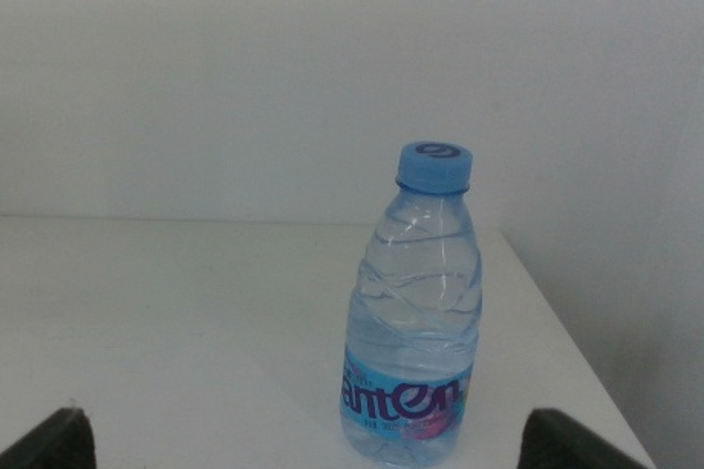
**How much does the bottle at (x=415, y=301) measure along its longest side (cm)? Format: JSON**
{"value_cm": 16.9}

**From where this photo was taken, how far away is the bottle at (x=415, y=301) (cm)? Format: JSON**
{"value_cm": 32.5}

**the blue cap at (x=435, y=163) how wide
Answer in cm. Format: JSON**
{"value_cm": 3.1}

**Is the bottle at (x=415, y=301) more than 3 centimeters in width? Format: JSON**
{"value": true}

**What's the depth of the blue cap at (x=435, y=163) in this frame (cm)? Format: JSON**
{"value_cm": 30.1}

